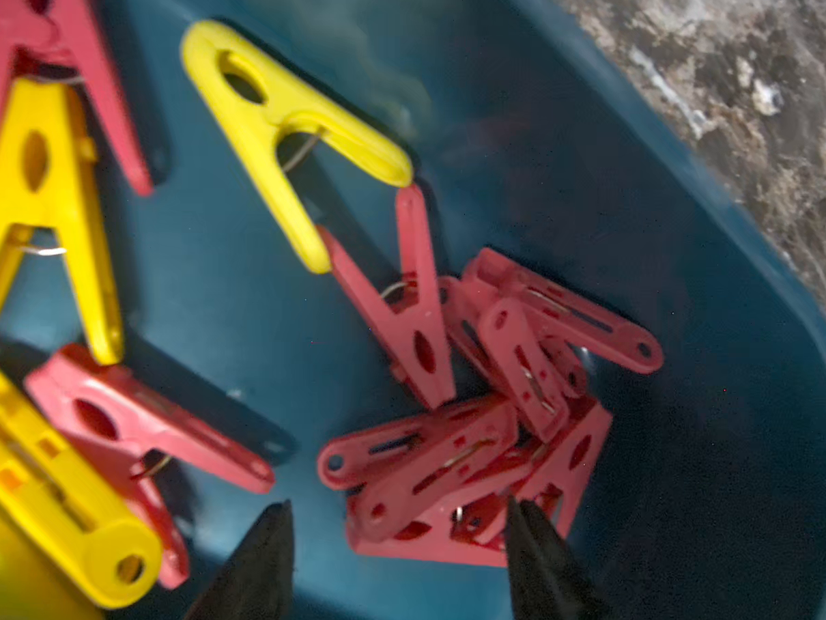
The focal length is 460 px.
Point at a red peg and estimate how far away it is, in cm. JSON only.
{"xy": [566, 315], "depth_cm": 12.9}
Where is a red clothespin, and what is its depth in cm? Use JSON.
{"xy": [38, 17], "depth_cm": 9.1}
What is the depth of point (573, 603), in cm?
6.7
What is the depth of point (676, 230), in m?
0.092
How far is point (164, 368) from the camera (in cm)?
11.2
